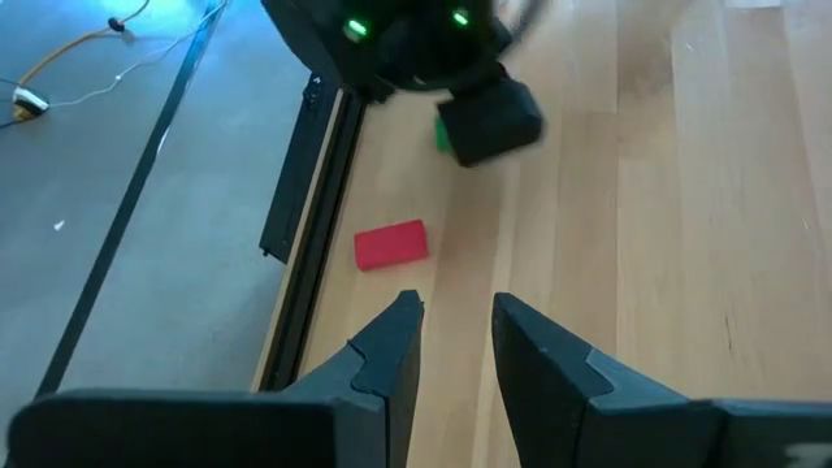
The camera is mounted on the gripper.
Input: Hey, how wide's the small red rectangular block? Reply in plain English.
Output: Close to 34 millimeters.
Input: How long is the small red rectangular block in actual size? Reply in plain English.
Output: I make the small red rectangular block about 61 millimeters.
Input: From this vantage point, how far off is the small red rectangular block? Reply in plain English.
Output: About 356 millimeters.
